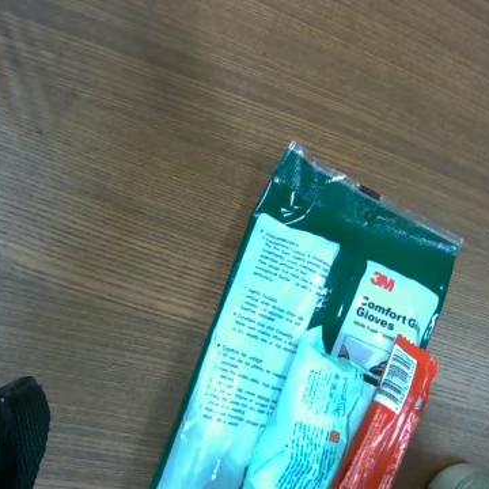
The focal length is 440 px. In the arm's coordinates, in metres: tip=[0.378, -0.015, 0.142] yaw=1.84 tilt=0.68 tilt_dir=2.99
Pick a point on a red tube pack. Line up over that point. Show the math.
Red tube pack: at (381, 442)
Spot straight below the gripper: (186, 348)
Error right in the picture ≈ 0.091 m
Error up in the picture ≈ -0.043 m
Picture right, in the arm's axes = (cos(yaw), sin(yaw)) = (cos(1.84), sin(1.84)) = (-0.266, 0.964)
Picture up, in the arm's axes = (-sin(yaw), cos(yaw)) = (-0.964, -0.266)
Move = error right × picture right + error up × picture up = 0.091 × (-0.266, 0.964) + (-0.043) × (-0.964, -0.266) = (0.017, 0.099) m
New position = tip + move = (0.378, -0.015) + (0.017, 0.099) = (0.395, 0.084) m
Distance to move = √(0.017² + 0.099²) = 0.100 m
Already lined up (within 0.02 m)? 0.100 ≥ 0.02, so no
